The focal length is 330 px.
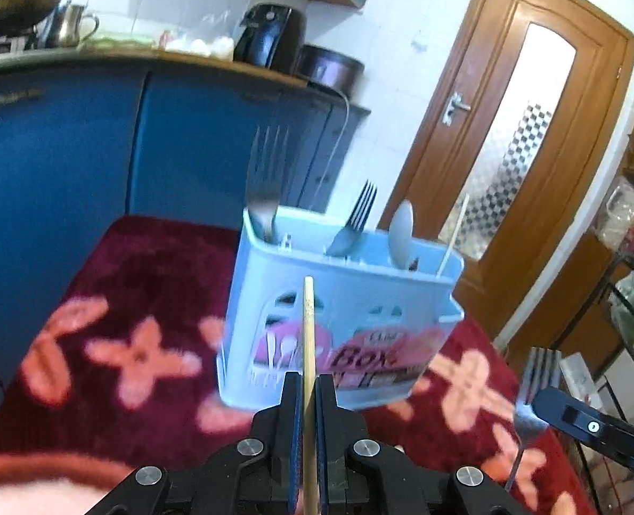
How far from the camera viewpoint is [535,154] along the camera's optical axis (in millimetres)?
1259

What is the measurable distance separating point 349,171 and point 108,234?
143.3 centimetres

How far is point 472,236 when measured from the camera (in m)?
1.520

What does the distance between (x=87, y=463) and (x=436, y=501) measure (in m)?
0.205

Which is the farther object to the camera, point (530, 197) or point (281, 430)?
point (530, 197)

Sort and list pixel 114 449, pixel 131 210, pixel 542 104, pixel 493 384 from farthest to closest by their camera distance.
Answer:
pixel 542 104 → pixel 131 210 → pixel 493 384 → pixel 114 449

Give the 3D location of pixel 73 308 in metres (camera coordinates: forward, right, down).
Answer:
(0.253, -0.237, 0.042)

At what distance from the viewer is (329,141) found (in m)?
1.361

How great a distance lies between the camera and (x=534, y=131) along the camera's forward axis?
1227mm

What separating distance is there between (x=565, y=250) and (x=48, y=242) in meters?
1.875

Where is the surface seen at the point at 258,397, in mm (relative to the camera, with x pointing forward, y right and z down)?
(235, -45, 107)

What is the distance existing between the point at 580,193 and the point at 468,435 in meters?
1.540

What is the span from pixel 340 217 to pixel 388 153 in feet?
1.428

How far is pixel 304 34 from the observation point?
105.0 centimetres

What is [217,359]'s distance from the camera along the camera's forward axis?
0.890 feet

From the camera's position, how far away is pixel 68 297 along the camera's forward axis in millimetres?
262

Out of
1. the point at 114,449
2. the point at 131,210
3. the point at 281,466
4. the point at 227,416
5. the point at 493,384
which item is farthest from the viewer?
the point at 131,210

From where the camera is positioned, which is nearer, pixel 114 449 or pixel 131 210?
pixel 114 449

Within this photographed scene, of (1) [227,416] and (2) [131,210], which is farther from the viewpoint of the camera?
(2) [131,210]

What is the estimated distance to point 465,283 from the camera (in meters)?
1.592

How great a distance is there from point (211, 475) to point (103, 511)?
29 millimetres

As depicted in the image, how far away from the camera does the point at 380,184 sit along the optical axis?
1640mm

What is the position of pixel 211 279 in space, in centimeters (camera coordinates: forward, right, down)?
(37.1, -12.3, 2.4)
